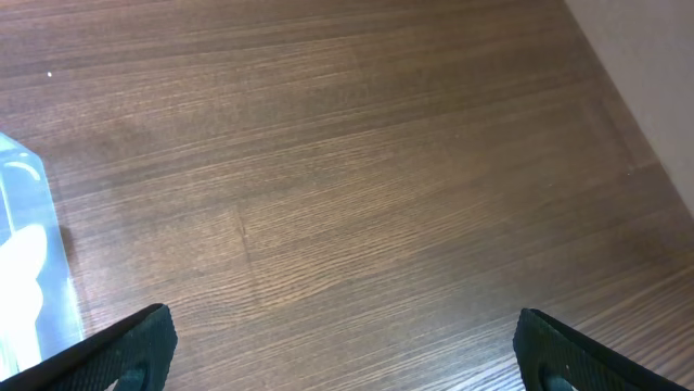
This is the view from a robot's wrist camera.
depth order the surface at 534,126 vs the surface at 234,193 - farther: surface at 534,126
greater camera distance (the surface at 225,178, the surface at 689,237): surface at 689,237
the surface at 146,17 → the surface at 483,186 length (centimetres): 40
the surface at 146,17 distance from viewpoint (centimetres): 37
